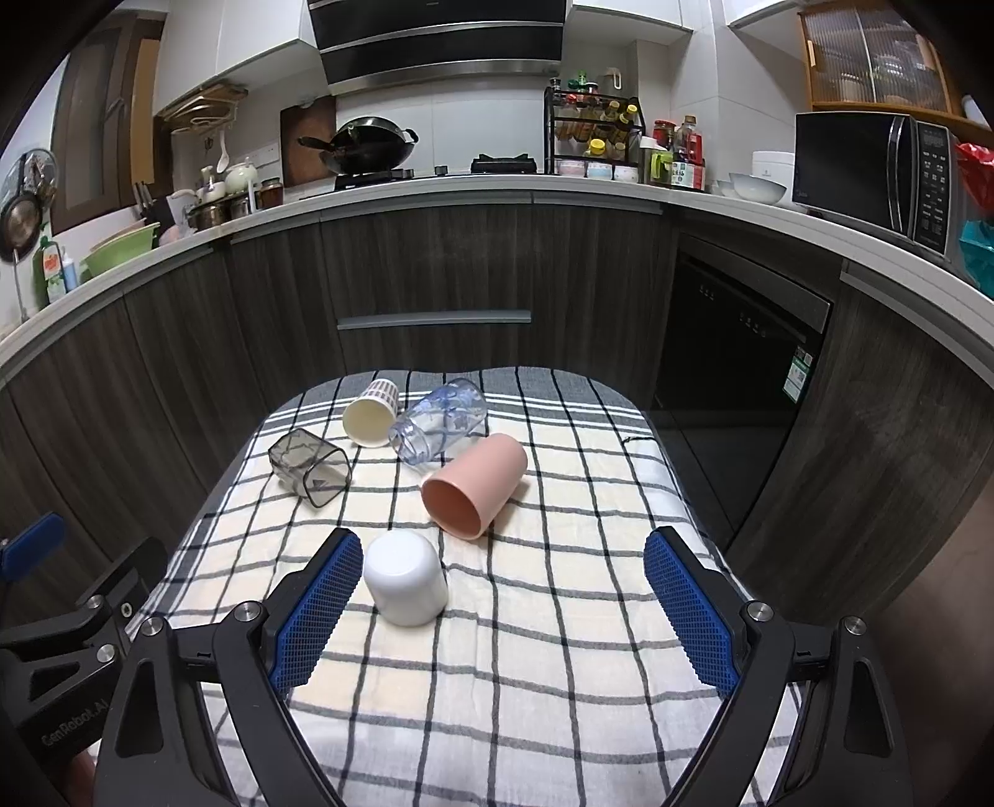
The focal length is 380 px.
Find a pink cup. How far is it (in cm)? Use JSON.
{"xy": [498, 469], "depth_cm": 37.2}
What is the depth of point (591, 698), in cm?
23.2
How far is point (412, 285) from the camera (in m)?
1.003
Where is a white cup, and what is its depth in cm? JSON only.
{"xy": [367, 418], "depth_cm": 47.2}
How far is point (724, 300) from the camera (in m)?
0.688
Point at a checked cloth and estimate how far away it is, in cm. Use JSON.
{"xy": [553, 688], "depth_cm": 24.2}
